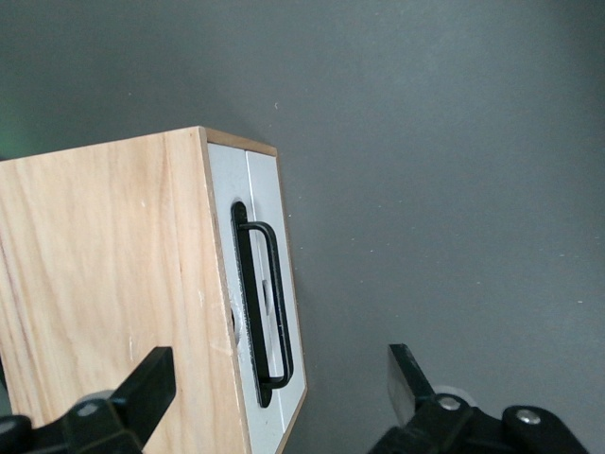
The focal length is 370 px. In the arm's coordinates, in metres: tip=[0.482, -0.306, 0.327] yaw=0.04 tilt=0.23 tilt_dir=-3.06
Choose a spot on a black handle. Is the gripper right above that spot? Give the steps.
Black handle: pixel (242, 226)
Going straight down, the gripper lands at: (354, 252)
Offset right in the picture ≈ -0.088 m
Offset up in the picture ≈ 0.051 m
Picture right, in the arm's axes = (cos(yaw), sin(yaw)) = (cos(0.04), sin(0.04)) = (0.999, 0.040)
Picture up, in the arm's axes = (-sin(yaw), cos(yaw)) = (-0.040, 0.999)
Move = offset right * picture right + offset up * picture up = -0.088 * (0.999, 0.040) + 0.051 * (-0.040, 0.999) = (-0.090, 0.047) m
Target = tip + move = (0.482, -0.306) + (-0.090, 0.047) = (0.392, -0.259) m
Length of the move = sqrt((-0.090)^2 + 0.047^2) = 0.102 m
Lined up (within 0.02 m)? 0.102 >= 0.02, so no
